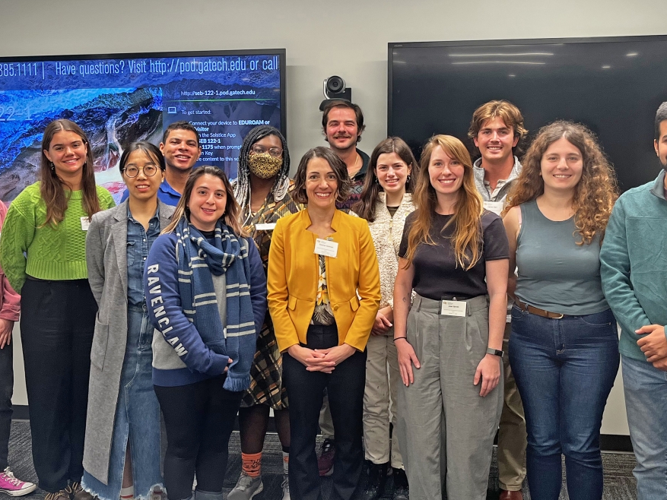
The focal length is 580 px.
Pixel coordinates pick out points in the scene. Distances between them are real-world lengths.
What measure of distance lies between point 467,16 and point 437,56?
0.34 meters

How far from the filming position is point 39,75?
363 centimetres

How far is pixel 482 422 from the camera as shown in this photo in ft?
7.17

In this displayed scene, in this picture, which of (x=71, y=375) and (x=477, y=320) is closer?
(x=477, y=320)

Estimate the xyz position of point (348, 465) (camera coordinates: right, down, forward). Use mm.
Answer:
(62, 889, 2400)

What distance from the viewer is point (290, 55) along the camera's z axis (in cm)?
357

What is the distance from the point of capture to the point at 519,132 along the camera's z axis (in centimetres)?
283

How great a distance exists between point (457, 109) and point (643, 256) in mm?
1578

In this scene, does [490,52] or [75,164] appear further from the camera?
[490,52]

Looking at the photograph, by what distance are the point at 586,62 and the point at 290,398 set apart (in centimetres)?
246

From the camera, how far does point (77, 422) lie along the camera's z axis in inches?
105

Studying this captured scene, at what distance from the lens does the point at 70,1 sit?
12.2 feet

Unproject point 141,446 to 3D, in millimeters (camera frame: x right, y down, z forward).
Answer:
(-821, 839, 2482)

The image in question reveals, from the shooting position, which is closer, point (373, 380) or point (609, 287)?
point (609, 287)

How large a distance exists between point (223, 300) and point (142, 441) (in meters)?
0.74

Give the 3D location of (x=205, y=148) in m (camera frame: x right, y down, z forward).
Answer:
(-0.78, -0.62, 3.55)

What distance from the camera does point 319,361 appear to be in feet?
7.57

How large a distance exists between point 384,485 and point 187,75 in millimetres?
2575

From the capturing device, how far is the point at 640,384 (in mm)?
2122

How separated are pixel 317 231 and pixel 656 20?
2.43 meters

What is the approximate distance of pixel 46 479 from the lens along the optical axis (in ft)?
8.60

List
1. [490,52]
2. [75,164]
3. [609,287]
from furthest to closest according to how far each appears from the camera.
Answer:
[490,52]
[75,164]
[609,287]

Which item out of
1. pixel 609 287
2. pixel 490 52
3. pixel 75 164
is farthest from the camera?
pixel 490 52
